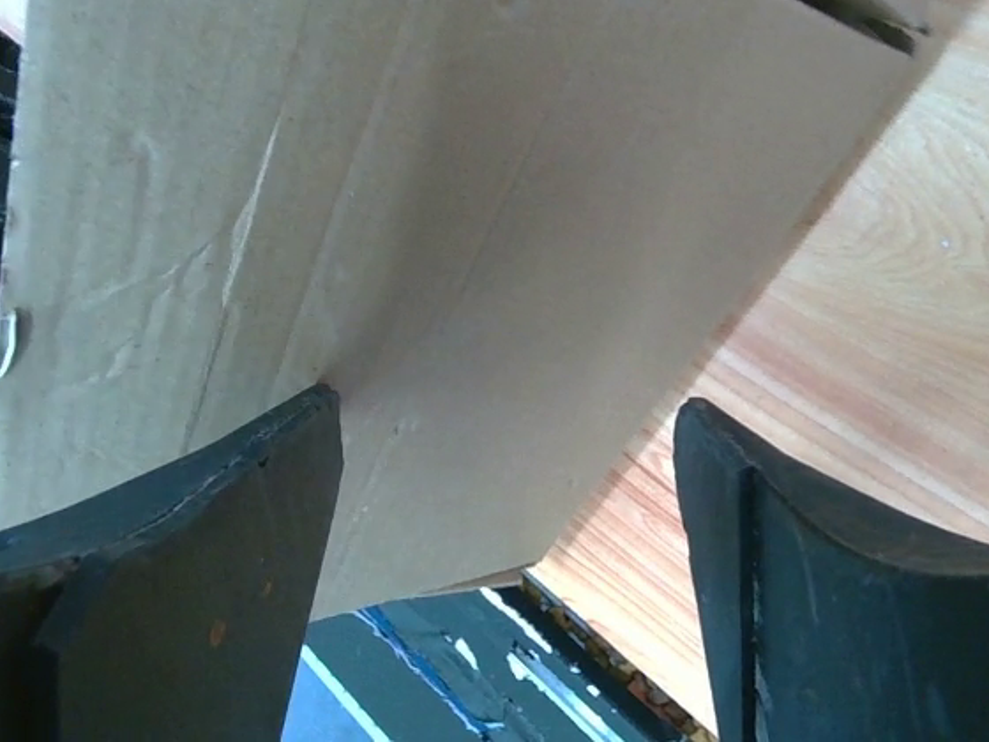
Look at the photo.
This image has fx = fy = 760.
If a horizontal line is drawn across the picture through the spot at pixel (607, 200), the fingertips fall below it.
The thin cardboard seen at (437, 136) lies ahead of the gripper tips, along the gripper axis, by 22 mm.
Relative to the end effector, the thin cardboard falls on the left.
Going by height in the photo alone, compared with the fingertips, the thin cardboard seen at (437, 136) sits higher.
